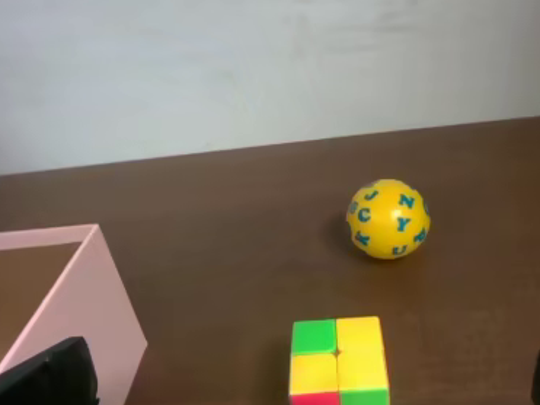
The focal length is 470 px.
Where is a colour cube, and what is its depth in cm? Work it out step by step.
Position in the image: (339, 379)
Edges: (290, 386), (388, 381)
Apparent size = sqrt((388 - 290)**2 + (386 - 381)**2) = 98 px
Real size ~ 4.8 cm
Distance from the camera = focal length * real size / apparent size = 470 * 4.8 / 98 = 23.0 cm
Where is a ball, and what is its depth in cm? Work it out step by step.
Position in the image: (387, 211)
Edges: (351, 229), (426, 208)
Apparent size = sqrt((426 - 351)**2 + (229 - 208)**2) = 78 px
Real size ~ 6.1 cm
Distance from the camera = focal length * real size / apparent size = 470 * 6.1 / 78 = 36.8 cm
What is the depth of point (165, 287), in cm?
39.1
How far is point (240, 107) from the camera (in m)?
0.60
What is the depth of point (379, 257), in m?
0.37
